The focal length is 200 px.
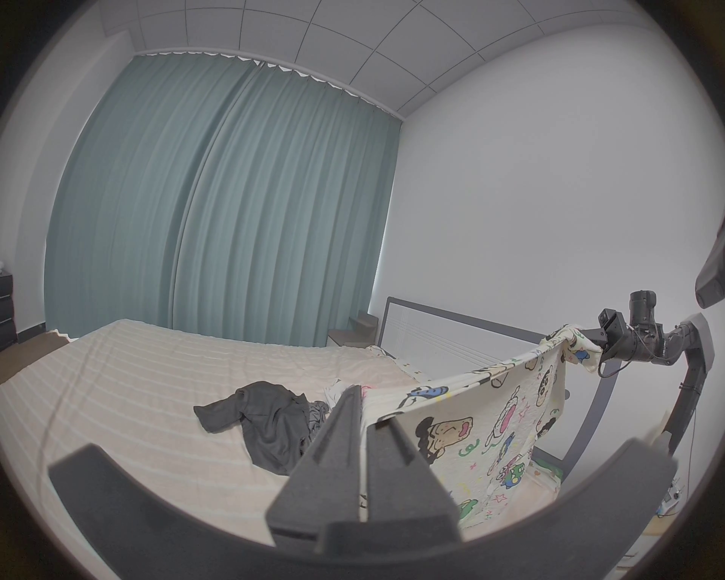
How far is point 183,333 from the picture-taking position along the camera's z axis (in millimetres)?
984

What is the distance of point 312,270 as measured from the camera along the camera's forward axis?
162.8cm

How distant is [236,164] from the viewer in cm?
121.0

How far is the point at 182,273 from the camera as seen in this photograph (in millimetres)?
1130

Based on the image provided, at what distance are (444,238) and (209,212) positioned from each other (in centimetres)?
169.8

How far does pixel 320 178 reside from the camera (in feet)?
5.08

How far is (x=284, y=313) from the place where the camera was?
5.085ft

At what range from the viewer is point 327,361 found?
1.16 metres

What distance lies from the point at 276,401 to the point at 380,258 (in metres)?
1.57

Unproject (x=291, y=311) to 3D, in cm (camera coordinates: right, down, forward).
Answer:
(-58.6, 18.0, 156.5)

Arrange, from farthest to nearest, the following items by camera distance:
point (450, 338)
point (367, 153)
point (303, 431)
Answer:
1. point (367, 153)
2. point (450, 338)
3. point (303, 431)

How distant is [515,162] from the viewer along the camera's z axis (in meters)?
0.75

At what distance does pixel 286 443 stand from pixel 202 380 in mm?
534

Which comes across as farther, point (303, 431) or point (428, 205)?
point (428, 205)

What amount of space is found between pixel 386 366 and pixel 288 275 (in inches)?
41.04

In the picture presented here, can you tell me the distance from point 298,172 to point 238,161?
0.51 metres

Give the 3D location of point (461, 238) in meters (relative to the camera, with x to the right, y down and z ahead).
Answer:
(0.594, -0.308, 1.069)

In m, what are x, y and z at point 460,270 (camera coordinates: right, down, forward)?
(0.566, -0.112, 1.050)

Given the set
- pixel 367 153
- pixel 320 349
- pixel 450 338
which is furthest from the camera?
pixel 367 153

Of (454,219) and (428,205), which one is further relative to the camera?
(428,205)

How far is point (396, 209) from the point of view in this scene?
5.806 ft

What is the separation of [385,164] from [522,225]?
157.5 cm

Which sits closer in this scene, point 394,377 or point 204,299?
point 394,377
